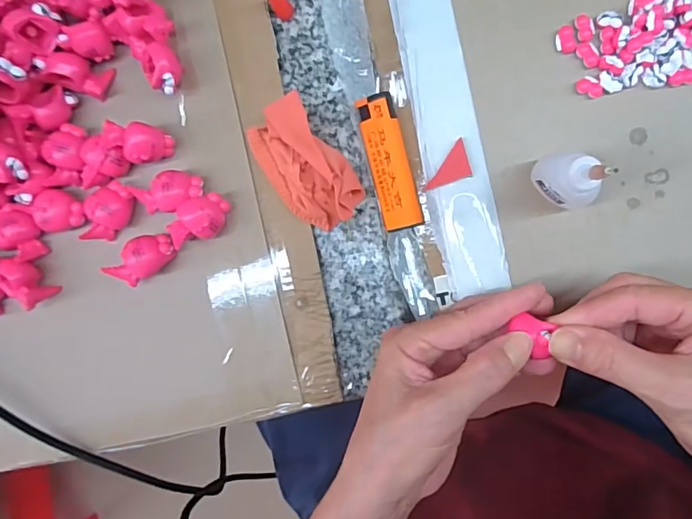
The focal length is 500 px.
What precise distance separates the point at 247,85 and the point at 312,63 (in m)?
0.04

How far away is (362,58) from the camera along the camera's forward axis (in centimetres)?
30.3

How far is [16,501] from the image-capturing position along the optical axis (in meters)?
1.04

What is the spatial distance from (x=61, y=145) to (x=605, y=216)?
32.5 cm

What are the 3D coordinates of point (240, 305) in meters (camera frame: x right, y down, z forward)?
(-0.062, 0.028, 0.321)

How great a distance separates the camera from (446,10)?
287mm

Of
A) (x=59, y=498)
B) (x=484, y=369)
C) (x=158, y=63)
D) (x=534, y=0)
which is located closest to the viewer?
(x=484, y=369)

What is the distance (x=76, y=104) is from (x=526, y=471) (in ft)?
1.21

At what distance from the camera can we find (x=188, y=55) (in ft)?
1.06

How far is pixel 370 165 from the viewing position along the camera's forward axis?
0.30 meters

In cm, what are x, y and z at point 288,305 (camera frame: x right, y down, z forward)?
(-3.3, 2.8, 31.7)

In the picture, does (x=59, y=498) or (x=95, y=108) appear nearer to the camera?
(x=95, y=108)

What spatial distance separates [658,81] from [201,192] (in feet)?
0.89

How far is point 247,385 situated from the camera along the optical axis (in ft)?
1.06

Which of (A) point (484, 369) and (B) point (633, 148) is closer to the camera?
(A) point (484, 369)

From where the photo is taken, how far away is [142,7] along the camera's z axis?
0.31 metres

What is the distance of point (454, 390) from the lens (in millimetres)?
224

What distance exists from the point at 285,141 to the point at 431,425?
17.8 centimetres

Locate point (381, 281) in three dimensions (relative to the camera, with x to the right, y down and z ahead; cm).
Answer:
(2.4, 1.3, 31.0)

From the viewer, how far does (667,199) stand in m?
0.27

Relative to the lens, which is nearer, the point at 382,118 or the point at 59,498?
the point at 382,118

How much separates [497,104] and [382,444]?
197 mm

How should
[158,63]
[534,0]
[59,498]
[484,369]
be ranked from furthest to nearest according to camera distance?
[59,498] → [158,63] → [534,0] → [484,369]
